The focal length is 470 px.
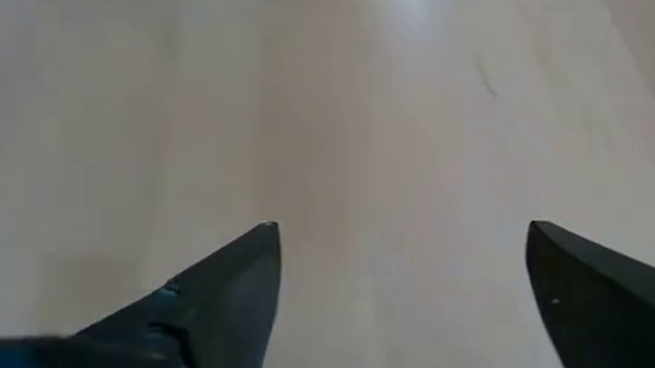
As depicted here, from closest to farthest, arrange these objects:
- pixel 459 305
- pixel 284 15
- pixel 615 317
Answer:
pixel 615 317
pixel 459 305
pixel 284 15

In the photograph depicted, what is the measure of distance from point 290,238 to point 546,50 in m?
0.151

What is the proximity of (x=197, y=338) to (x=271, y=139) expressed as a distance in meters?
0.152

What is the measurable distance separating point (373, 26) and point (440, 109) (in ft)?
0.213

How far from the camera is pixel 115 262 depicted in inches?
7.51

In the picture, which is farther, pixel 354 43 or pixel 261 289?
pixel 354 43

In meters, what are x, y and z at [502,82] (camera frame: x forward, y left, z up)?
(0.208, -0.081, 0.047)

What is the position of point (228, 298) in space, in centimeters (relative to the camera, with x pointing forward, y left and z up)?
(7.3, 1.5, -1.8)

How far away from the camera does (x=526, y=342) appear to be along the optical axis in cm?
15.4

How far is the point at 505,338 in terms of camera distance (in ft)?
0.511

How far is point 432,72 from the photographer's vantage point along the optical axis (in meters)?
0.218

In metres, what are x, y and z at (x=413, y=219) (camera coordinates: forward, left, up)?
(0.181, -0.034, -0.014)

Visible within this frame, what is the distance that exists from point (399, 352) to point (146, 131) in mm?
152

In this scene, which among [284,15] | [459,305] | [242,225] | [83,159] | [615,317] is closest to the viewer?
[615,317]

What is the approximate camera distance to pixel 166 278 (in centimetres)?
18.4

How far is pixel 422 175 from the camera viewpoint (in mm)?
190

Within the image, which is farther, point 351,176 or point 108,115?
point 108,115

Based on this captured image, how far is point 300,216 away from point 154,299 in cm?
11.9

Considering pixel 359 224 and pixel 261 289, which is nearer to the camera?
pixel 261 289

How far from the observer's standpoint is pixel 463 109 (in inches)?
8.04

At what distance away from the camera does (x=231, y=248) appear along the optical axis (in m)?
0.090

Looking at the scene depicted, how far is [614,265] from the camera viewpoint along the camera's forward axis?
0.078m

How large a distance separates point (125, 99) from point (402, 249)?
158mm
